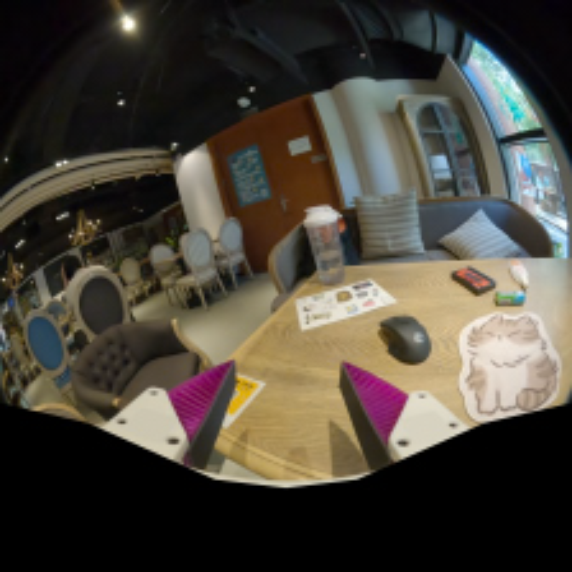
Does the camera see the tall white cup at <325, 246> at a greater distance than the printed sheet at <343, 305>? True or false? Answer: true
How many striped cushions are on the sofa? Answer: There are two striped cushions on the sofa.
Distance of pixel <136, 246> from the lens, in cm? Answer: 539.2 cm
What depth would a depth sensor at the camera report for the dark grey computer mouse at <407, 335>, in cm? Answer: 29.8 cm
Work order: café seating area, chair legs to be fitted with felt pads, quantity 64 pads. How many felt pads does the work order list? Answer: The work order lists 64 pads.
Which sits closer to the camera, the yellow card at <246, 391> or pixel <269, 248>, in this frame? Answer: the yellow card at <246, 391>
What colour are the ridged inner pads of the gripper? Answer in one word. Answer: Purple
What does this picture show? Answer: A gripper with two fingers reaches over a wooden table holding a computer mouse, a cat-shaped mat, a bottle and other small items, in a café-like room with chairs and a sofa.
